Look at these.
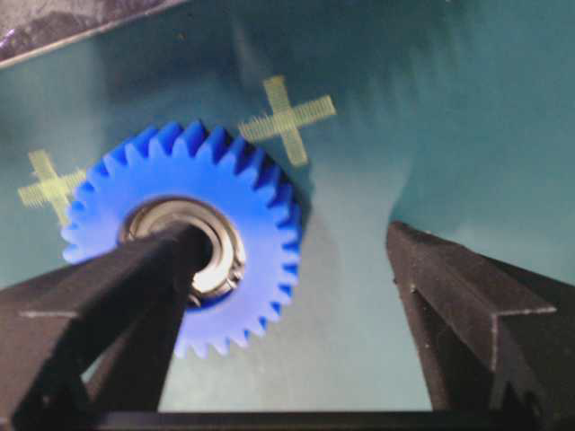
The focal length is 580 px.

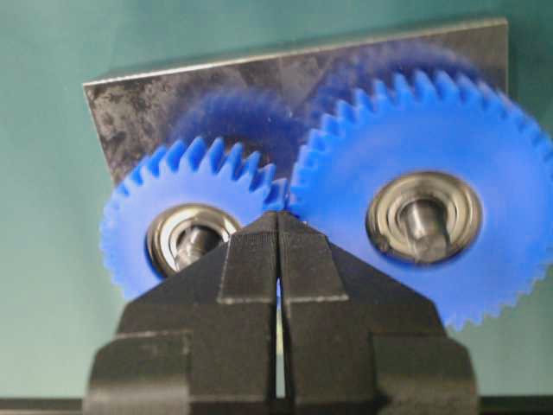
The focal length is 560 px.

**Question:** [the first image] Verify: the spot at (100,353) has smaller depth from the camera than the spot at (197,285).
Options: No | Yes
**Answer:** Yes

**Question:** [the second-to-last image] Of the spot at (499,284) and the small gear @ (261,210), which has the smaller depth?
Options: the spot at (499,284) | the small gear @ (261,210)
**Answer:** the spot at (499,284)

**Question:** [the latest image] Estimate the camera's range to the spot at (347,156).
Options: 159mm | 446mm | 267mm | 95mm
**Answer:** 159mm

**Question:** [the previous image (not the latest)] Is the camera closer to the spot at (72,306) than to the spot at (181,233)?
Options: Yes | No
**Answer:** Yes

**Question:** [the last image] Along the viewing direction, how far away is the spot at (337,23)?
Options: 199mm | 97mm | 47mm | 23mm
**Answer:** 199mm

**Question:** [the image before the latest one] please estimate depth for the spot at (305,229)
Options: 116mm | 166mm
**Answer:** 166mm

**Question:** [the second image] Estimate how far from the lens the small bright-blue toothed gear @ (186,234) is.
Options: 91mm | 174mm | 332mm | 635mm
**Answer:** 174mm

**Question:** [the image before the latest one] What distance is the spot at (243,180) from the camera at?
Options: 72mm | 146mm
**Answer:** 146mm

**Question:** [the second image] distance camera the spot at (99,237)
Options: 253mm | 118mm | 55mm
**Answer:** 253mm

